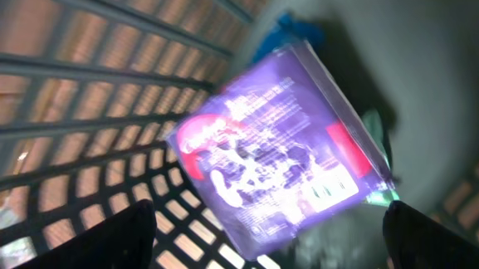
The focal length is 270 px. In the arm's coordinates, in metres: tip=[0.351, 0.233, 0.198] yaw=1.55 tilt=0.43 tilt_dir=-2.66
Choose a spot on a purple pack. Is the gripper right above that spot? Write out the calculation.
Purple pack: pixel (281, 158)
Going straight down, the gripper lands at: (295, 158)
Gap right in the image: about -0.010 m
Gap up in the image: about 0.000 m
Image right, in the arm's axes = (cos(yaw), sin(yaw)) = (cos(1.55), sin(1.55)) = (0.021, 1.000)
Image up, in the arm's axes = (-sin(yaw), cos(yaw)) = (-1.000, 0.021)
Move = gap right * image right + gap up * image up = -0.010 * (0.021, 1.000) + 0.000 * (-1.000, 0.021) = (0.000, -0.010) m
New position = tip + move = (0.351, 0.233) + (0.000, -0.010) = (0.351, 0.223) m
Length of the move = sqrt(0.000^2 + (-0.010)^2) = 0.010 m
Lined up (within 0.02 m)? 0.010 < 0.02, so yes
